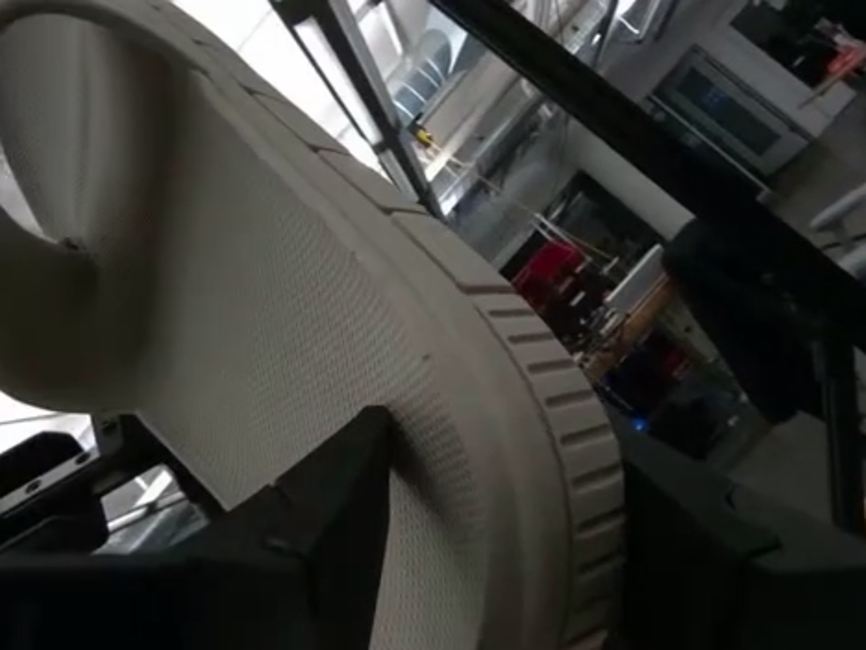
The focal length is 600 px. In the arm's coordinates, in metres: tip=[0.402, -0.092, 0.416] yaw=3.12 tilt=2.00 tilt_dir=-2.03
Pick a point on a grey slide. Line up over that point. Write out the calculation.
Grey slide: pixel (365, 321)
Spot straight below the gripper: (485, 443)
Error right in the picture ≈ -0.003 m
Error up in the picture ≈ -0.014 m, ignoring height (the point only appears above the landing spot because of the viewpoint)
Picture right, in the arm's axes = (cos(yaw), sin(yaw)) = (cos(3.12), sin(3.12)) = (-1.000, 0.022)
Picture up, in the arm's axes = (-sin(yaw), cos(yaw)) = (-0.022, -1.000)
Move = error right × picture right + error up × picture up = -0.003 × (-1.000, 0.022) + (-0.014) × (-0.022, -1.000) = (0.003, 0.014) m
Target = tip + move = (0.402, -0.092) + (0.003, 0.014) = (0.405, -0.078) m
Length of the move = √(0.003² + 0.014²) = 0.014 m
Lined up before the move (within 0.02 m)? 0.014 < 0.02, so yes
